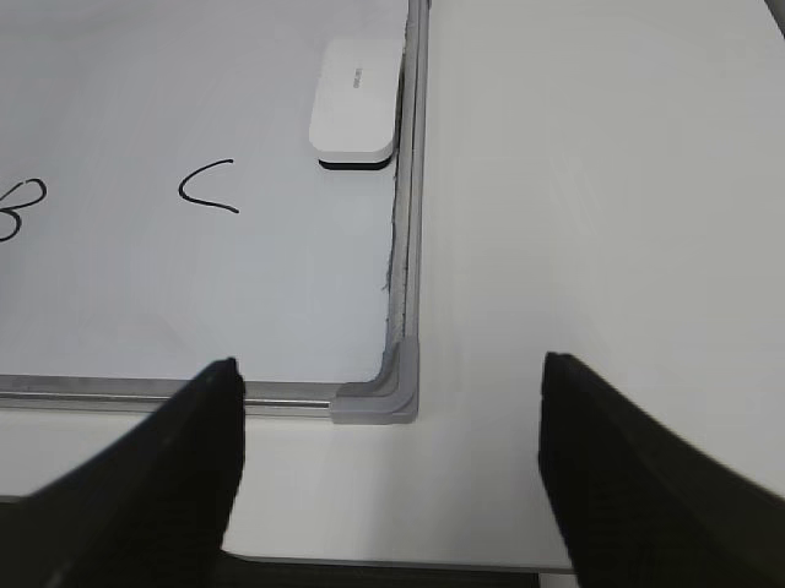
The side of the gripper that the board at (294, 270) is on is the left.
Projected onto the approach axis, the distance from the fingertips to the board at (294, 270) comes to 27cm.
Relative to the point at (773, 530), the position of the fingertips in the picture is higher.
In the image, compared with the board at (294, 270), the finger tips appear lower.
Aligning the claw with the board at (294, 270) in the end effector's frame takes 6cm to the left and 9cm down.
